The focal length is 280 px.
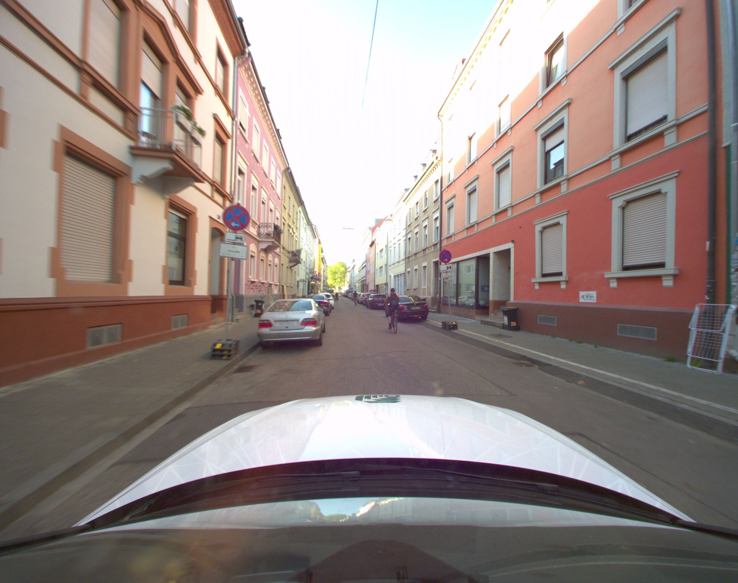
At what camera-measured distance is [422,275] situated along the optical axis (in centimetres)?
2359

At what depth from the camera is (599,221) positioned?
7874mm

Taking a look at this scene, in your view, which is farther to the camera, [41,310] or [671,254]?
[671,254]

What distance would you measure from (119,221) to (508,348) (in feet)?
32.7

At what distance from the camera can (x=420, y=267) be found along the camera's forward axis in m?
24.3

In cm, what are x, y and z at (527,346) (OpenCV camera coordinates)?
(444, 162, 799)

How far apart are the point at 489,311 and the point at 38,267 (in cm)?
1409

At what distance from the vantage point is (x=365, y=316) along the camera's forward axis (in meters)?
18.2

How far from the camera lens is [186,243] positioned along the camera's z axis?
28.6 feet

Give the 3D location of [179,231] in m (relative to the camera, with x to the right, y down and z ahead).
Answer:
(-6.17, -1.83, 8.75)

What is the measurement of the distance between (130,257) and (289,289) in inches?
851

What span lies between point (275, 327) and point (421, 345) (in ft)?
14.0

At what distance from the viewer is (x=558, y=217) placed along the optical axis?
928 cm

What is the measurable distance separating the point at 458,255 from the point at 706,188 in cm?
1133

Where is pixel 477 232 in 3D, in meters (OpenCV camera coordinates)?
(5.45, -2.98, 14.56)

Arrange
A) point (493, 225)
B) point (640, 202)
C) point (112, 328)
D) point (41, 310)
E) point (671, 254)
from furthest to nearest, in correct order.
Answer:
point (493, 225) → point (640, 202) → point (671, 254) → point (112, 328) → point (41, 310)

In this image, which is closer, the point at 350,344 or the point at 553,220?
the point at 350,344

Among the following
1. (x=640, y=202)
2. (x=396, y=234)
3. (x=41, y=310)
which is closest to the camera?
(x=41, y=310)

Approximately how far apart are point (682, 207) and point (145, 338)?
1249cm

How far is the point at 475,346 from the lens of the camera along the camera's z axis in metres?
8.64

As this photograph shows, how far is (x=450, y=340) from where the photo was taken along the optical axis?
9.79 m

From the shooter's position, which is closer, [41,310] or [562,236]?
[41,310]

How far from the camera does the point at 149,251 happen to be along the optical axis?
22.2ft
